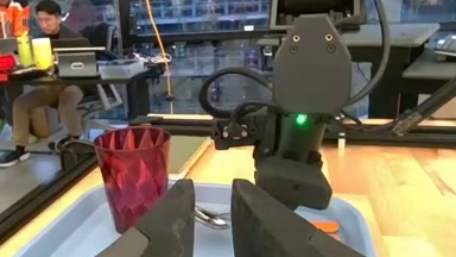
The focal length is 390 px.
Q: Figure out whether the tray at [81, 233] lies left or right of the hand.
A: left
Q: how far left-right is the dark red cup relative to the hand
Measure in centimetres.
A: 5 to the left
Q: How far must I push the gripper forward so the fingertips line up with the dark red cup? Measure in centimetres. Leave out the unit.
A: 30
Q: How much does the wrist need to advance for the fingertips to be even with the tray at [81, 233]? Measure in centimetres. Leave out the unit.
A: 29
